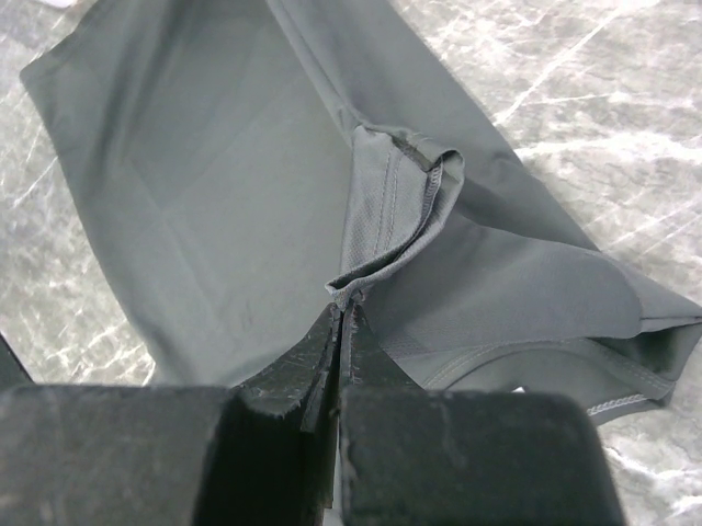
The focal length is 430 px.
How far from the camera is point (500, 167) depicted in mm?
269

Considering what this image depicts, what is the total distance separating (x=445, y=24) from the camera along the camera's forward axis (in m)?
0.301

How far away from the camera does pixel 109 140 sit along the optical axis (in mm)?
424

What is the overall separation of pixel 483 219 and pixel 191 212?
0.824 feet

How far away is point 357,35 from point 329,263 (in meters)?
0.169

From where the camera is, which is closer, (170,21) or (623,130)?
(623,130)

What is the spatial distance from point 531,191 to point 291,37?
0.711ft

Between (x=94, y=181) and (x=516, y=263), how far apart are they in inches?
16.16

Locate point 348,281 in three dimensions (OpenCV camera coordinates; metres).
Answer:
(-0.004, 0.007, 0.147)

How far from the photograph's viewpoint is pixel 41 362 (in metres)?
0.441

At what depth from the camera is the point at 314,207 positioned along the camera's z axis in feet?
1.082

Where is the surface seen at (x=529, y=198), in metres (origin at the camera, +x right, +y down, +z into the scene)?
(0.103, -0.038, 0.260)

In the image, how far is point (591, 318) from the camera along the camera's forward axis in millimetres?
210

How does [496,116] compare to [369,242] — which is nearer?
[369,242]

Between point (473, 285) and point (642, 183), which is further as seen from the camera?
point (642, 183)

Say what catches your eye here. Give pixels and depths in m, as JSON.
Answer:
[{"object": "t-shirt", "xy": [253, 164], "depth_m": 0.355}]

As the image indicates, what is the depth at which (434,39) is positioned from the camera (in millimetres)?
303

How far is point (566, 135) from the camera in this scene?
0.266m
